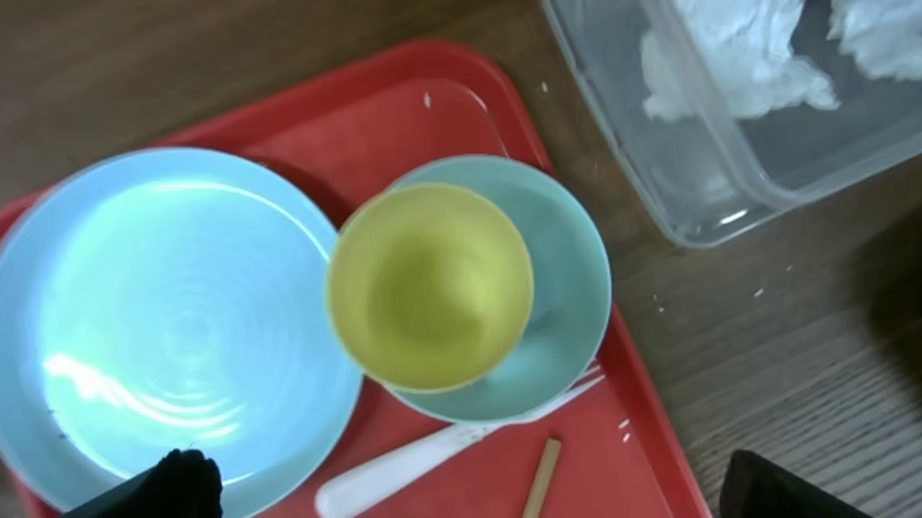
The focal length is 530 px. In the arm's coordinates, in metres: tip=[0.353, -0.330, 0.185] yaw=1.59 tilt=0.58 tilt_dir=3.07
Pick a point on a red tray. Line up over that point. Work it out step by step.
Red tray: pixel (418, 106)
Where the gripper would land: (453, 406)
Offset right in the image: about -0.020 m
Offset up in the image: about 0.155 m
Image right, in the arm's axes = (cos(yaw), sin(yaw)) = (cos(1.59), sin(1.59)) = (-0.019, 1.000)
Image up, in the arm's axes = (-sin(yaw), cos(yaw)) = (-1.000, -0.019)
Move = offset right * image right + offset up * image up = -0.020 * (-0.019, 1.000) + 0.155 * (-1.000, -0.019) = (-0.155, -0.023) m
Goal = tip + move = (0.353, -0.330) + (-0.155, -0.023) = (0.198, -0.353) m
Distance to move = sqrt((-0.155)^2 + (-0.023)^2) = 0.157 m
Lined up before the move (within 0.02 m)? 0.157 >= 0.02, so no
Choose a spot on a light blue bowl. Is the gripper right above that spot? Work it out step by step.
Light blue bowl: pixel (537, 373)
Where the gripper would land: (453, 406)
Offset right in the image: about 0.040 m
Offset up in the image: about 0.014 m
Image right, in the arm's axes = (cos(yaw), sin(yaw)) = (cos(1.59), sin(1.59)) = (-0.019, 1.000)
Image up, in the arm's axes = (-sin(yaw), cos(yaw)) = (-1.000, -0.019)
Move = offset right * image right + offset up * image up = 0.040 * (-0.019, 1.000) + 0.014 * (-1.000, -0.019) = (-0.015, 0.040) m
Goal = tip + move = (0.353, -0.330) + (-0.015, 0.040) = (0.338, -0.290) m
Distance to move = sqrt((-0.015)^2 + 0.040^2) = 0.043 m
Lined up (within 0.02 m)? 0.043 >= 0.02, so no
